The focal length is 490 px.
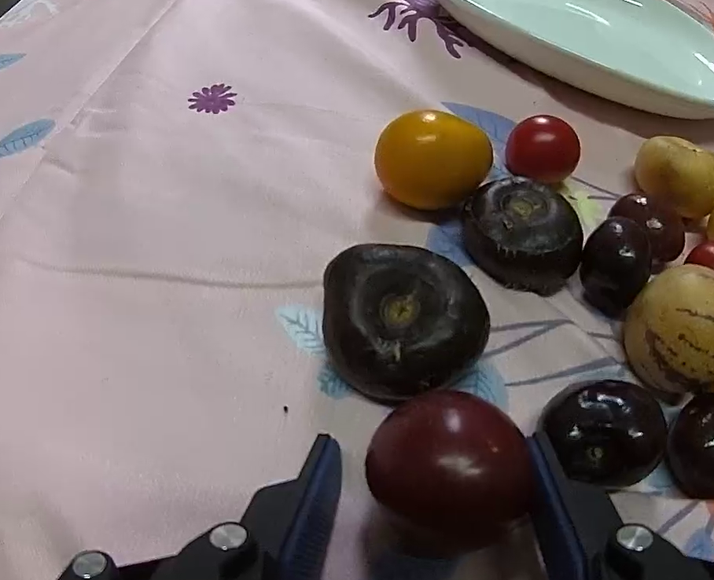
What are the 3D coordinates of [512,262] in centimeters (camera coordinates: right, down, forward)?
(4.9, -0.9, 14.9)

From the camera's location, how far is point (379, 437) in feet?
0.34

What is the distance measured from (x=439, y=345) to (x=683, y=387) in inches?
3.03

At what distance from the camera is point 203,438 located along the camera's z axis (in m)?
0.12

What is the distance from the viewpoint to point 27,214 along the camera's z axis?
17.3 centimetres

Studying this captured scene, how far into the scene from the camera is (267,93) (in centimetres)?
22.3

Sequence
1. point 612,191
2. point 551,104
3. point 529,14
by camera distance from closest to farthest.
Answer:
1. point 612,191
2. point 551,104
3. point 529,14

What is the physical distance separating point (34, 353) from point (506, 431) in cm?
14.7

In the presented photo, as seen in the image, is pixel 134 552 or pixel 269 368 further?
pixel 269 368

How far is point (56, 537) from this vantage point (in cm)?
10.1

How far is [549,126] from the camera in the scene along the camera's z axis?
176 millimetres

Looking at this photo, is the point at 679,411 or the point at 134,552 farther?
the point at 679,411

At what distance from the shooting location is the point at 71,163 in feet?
0.63

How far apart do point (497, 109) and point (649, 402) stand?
165mm

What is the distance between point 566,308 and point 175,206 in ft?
0.48

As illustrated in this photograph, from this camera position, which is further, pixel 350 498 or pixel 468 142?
pixel 468 142

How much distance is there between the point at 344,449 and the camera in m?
0.12

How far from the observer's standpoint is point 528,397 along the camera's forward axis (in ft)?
0.44

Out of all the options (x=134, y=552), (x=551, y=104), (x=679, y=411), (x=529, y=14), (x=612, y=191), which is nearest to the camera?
(x=134, y=552)

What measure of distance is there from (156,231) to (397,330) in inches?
3.98

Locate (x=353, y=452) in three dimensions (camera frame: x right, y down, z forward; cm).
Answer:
(-0.2, 4.3, 12.5)

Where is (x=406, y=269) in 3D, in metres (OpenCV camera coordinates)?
(0.014, -0.006, 0.136)

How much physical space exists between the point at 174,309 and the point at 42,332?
0.05 metres
